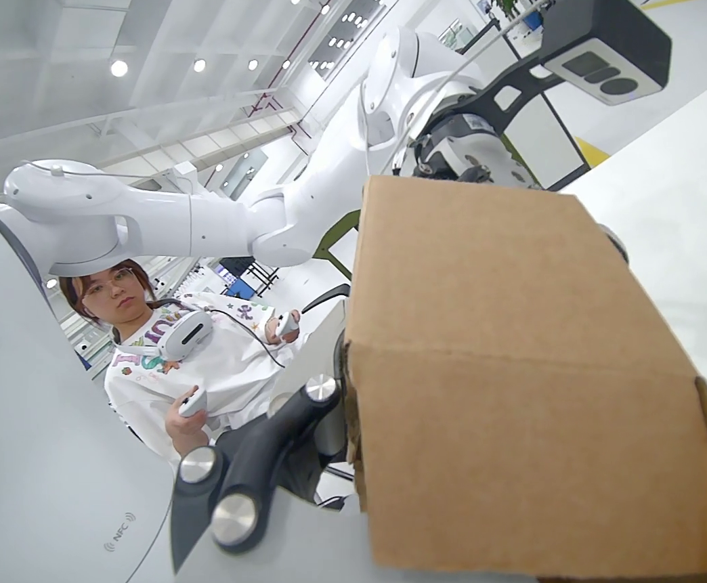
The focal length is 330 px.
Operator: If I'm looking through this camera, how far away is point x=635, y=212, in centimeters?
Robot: approximately 33 cm
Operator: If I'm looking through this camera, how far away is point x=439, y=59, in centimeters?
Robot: approximately 26 cm
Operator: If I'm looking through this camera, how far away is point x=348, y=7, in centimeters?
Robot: approximately 525 cm
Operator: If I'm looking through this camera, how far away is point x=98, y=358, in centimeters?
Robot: approximately 455 cm
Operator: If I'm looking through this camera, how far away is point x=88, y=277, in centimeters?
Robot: approximately 81 cm
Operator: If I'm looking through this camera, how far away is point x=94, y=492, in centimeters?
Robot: approximately 32 cm
